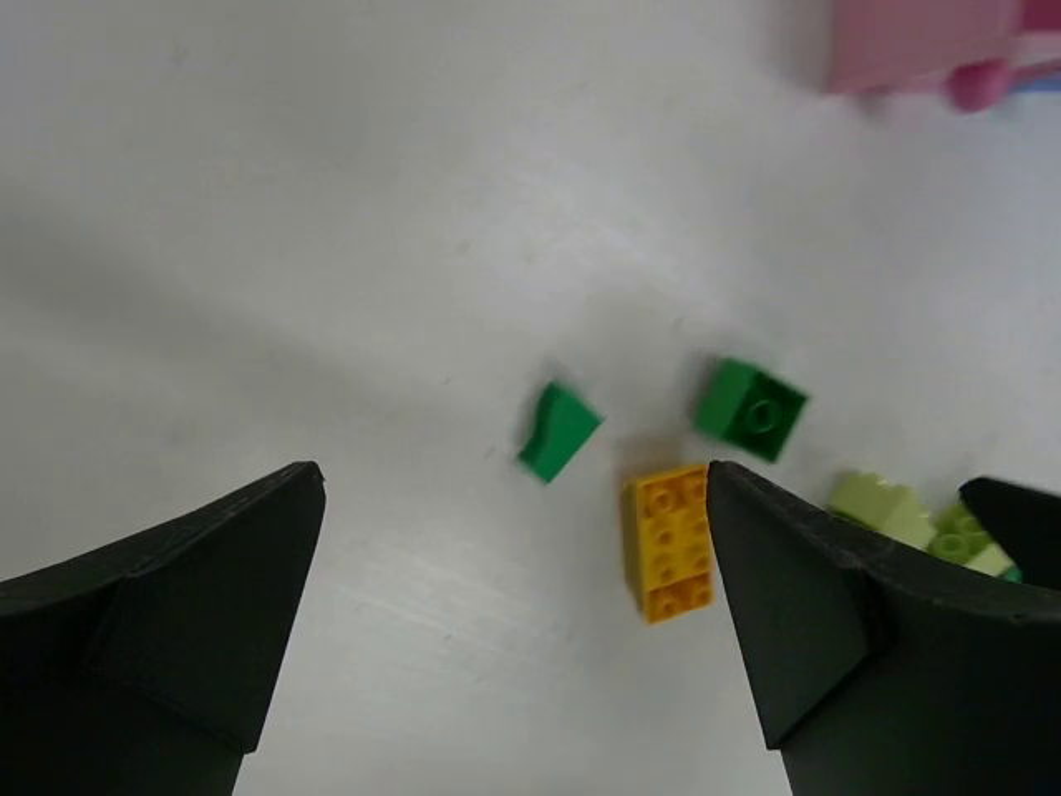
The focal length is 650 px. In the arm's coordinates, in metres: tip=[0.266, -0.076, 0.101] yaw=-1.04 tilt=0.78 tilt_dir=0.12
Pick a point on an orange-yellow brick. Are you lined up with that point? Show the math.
Orange-yellow brick: pixel (665, 506)
Where the gripper would land if it went straight down: (430, 412)
Offset right in the image ≈ 0.084 m
Offset up in the image ≈ -0.040 m
Image right, in the arm's axes = (cos(yaw), sin(yaw)) = (cos(-1.04), sin(-1.04)) = (0.506, -0.862)
Image up, in the arm's axes = (-sin(yaw), cos(yaw)) = (0.862, 0.506)
Move = offset right × image right + offset up × image up = 0.084 × (0.506, -0.862) + (-0.040) × (0.862, 0.506) = (0.008, -0.093) m
Target = tip + move = (0.266, -0.076) + (0.008, -0.093) = (0.274, -0.169) m
Distance to move = √(0.008² + (-0.093)²) = 0.093 m
Lined up (within 0.02 m)? 0.093 ≥ 0.02, so no
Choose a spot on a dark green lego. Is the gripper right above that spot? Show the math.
Dark green lego: pixel (750, 410)
Where the gripper would land if it went straight down: (430, 412)
Offset right in the image ≈ 0.119 m
Offset up in the image ≈ -0.005 m
Image right, in the arm's axes = (cos(yaw), sin(yaw)) = (cos(-1.04), sin(-1.04)) = (0.506, -0.862)
Image up, in the arm's axes = (-sin(yaw), cos(yaw)) = (0.862, 0.506)
Move = offset right × image right + offset up × image up = 0.119 × (0.506, -0.862) + (-0.005) × (0.862, 0.506) = (0.056, -0.105) m
Target = tip + move = (0.266, -0.076) + (0.056, -0.105) = (0.322, -0.181) m
Distance to move = √(0.056² + (-0.105)²) = 0.119 m
Lined up (within 0.02 m)? 0.119 ≥ 0.02, so no
